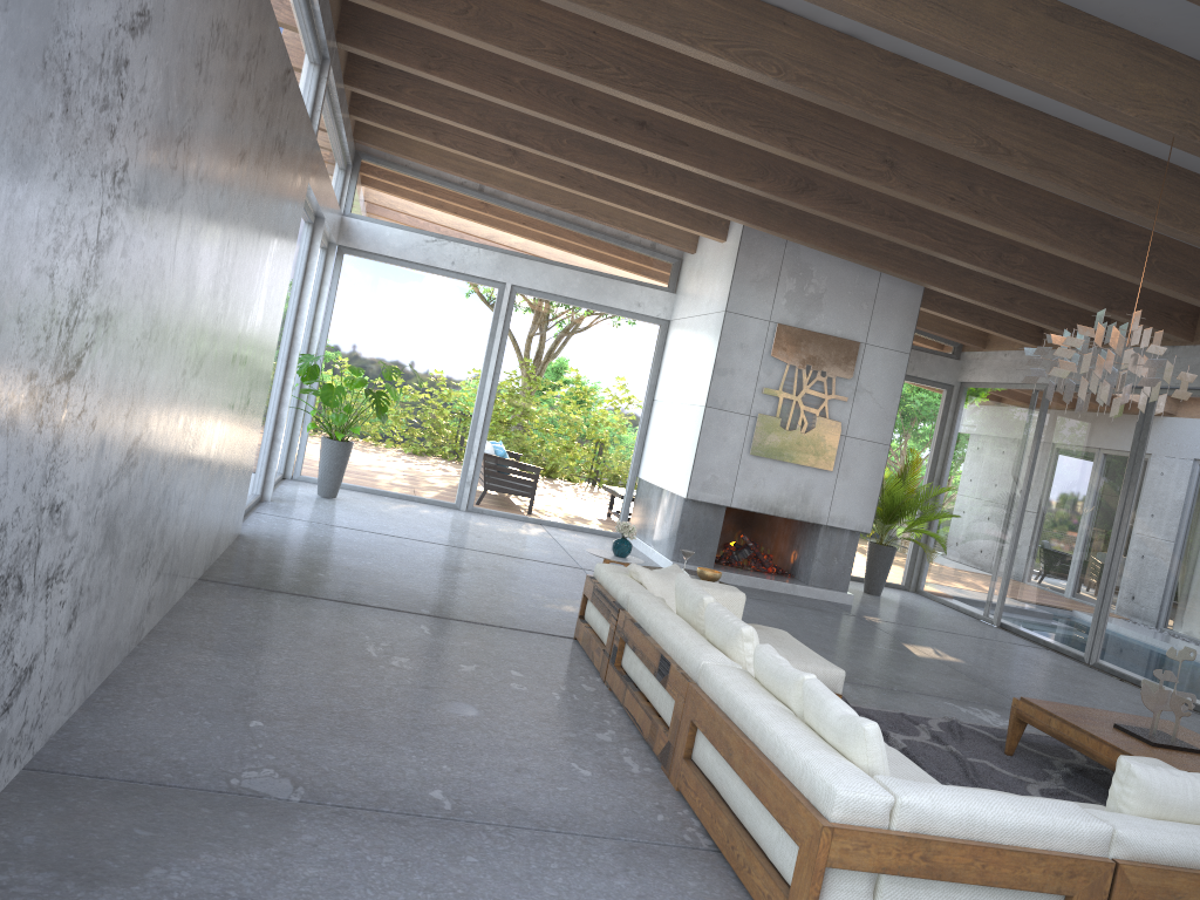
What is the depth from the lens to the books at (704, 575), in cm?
735.8
